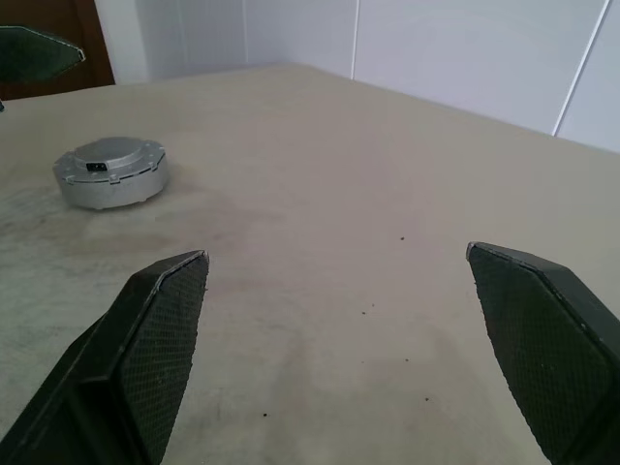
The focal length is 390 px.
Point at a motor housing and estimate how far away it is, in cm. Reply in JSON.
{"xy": [108, 189], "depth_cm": 31.3}
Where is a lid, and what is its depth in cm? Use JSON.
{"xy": [109, 154], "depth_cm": 32.2}
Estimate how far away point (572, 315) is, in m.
0.065
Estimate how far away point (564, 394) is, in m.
0.066
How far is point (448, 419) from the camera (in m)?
0.178
